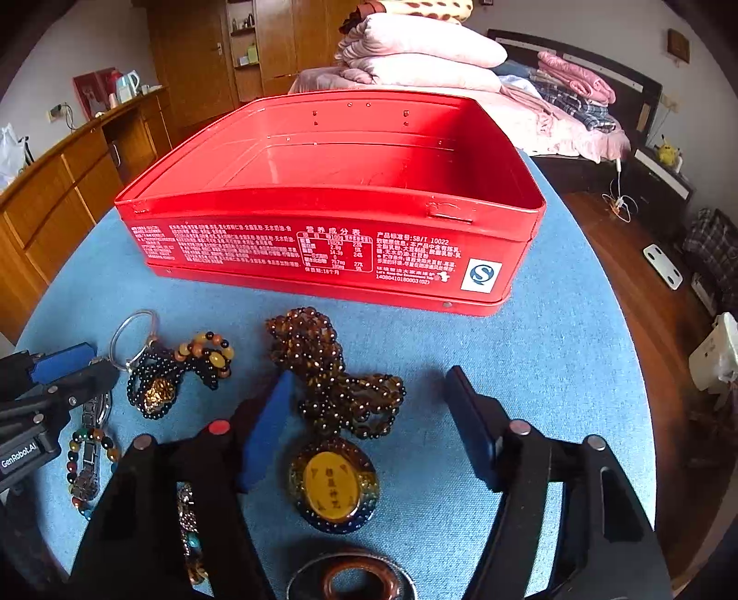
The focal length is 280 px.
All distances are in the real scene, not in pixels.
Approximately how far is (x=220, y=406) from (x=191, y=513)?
0.179 ft

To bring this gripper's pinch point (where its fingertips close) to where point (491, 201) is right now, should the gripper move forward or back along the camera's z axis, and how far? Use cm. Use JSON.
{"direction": "forward", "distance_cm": 4.4}

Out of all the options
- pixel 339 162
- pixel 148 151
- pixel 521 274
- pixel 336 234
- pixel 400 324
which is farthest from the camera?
pixel 148 151

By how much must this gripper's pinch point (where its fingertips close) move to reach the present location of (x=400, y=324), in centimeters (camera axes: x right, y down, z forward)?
(1.4, -2.5, 1.1)

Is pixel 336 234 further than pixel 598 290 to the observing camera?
No

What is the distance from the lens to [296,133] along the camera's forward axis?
28.5 centimetres

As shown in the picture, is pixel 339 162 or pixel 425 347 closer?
pixel 425 347

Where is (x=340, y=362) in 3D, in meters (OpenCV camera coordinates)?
(-0.013, 0.025, 0.117)

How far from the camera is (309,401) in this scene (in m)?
0.107

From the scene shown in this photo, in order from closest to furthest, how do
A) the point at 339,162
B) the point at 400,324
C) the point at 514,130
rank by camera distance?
the point at 400,324 < the point at 339,162 < the point at 514,130

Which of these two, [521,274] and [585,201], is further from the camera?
[585,201]

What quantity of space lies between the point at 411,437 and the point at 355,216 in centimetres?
9.1

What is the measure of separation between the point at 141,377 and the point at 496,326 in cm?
19.4

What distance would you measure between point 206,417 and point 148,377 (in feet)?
0.132

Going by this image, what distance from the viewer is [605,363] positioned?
12.0cm

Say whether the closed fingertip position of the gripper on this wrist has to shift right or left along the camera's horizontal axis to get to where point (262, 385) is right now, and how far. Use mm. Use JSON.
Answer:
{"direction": "left", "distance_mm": 51}

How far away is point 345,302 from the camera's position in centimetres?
15.0

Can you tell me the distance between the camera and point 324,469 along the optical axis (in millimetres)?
91

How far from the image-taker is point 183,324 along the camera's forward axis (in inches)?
5.59

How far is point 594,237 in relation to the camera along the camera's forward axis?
3.356 feet

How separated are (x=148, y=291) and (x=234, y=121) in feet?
0.628

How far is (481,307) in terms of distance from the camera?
0.137 metres

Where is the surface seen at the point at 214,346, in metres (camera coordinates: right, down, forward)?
(-0.067, 0.019, 0.108)

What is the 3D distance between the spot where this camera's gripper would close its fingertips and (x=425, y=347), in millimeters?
30

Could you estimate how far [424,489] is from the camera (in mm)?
92

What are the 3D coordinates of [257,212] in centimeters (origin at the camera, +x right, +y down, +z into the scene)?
(-4.9, -3.9, 11.2)

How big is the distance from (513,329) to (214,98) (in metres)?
3.978
